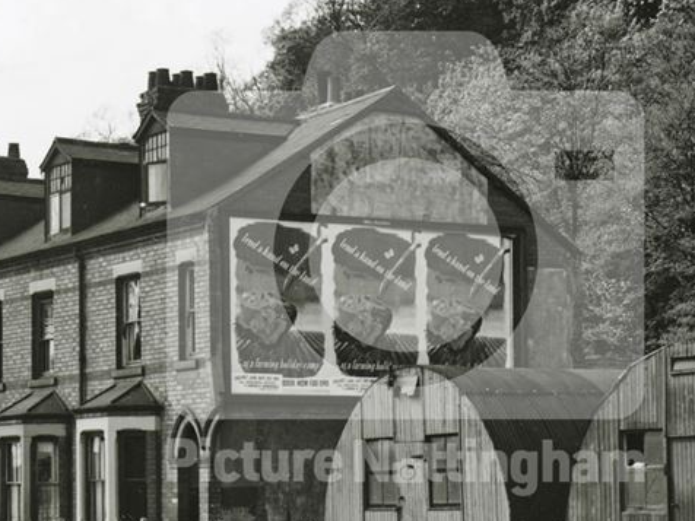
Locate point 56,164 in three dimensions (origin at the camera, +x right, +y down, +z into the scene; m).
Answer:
(-6.60, -2.18, 38.51)

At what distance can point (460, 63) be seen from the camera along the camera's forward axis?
48.7 m

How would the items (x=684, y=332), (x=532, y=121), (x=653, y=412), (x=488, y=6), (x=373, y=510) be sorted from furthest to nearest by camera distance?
(x=488, y=6) → (x=532, y=121) → (x=684, y=332) → (x=373, y=510) → (x=653, y=412)

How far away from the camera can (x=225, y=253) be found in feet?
104

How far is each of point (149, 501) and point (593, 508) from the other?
41.4 feet

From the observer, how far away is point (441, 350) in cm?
3392

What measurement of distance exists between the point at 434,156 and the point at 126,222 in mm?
6764

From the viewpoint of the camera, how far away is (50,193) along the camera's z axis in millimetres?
38981

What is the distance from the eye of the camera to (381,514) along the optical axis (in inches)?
1100

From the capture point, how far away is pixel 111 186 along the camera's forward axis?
38.5m

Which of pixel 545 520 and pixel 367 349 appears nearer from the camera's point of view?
pixel 545 520

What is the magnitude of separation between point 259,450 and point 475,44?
21289 mm

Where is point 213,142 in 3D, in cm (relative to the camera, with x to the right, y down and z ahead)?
(-273, -242, 3468)

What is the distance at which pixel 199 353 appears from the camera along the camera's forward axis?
32.4 metres

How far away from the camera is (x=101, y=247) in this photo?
3589cm

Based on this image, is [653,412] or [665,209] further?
[665,209]

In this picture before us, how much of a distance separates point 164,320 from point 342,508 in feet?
22.1

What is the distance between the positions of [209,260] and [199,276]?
1.97 ft

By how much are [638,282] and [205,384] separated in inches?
461

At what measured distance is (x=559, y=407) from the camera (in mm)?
27268

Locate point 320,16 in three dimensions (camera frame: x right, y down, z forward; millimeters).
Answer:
(-985, -8921, 61837)

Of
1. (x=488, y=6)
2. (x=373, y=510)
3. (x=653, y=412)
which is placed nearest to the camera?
(x=653, y=412)

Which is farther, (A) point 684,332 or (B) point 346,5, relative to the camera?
(B) point 346,5
